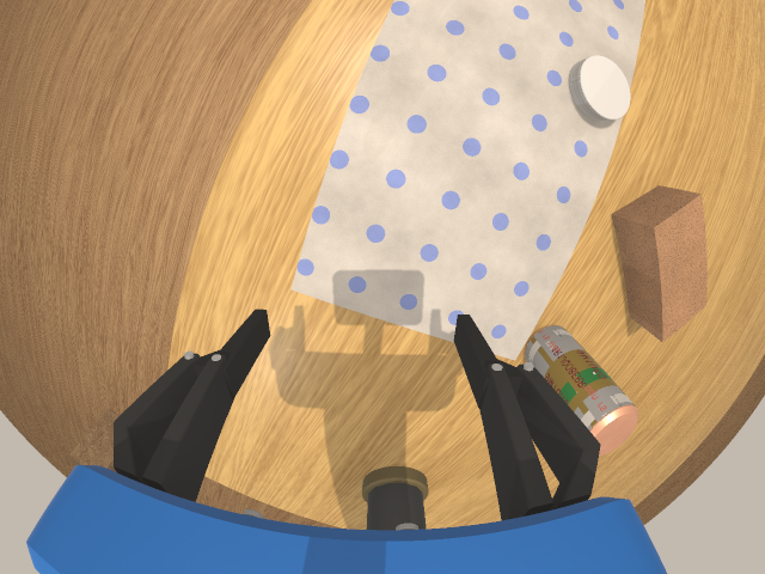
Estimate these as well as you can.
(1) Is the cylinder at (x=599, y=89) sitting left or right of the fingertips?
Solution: right
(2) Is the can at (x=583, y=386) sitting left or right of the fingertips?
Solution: right
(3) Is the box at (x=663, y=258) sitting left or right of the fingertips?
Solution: right
